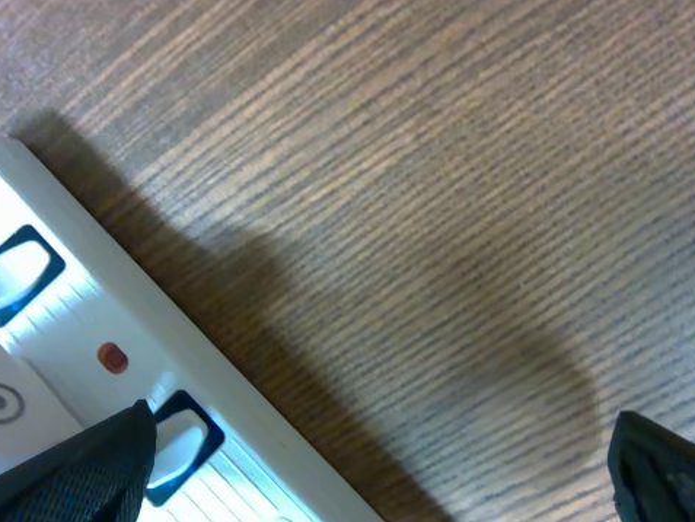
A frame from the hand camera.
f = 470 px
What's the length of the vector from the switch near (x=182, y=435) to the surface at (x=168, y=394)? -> Approx. 9 mm.
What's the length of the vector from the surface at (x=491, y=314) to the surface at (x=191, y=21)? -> Approx. 103 mm.
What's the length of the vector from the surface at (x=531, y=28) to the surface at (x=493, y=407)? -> Approx. 84 mm.
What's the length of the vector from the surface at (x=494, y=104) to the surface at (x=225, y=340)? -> Approx. 87 mm.
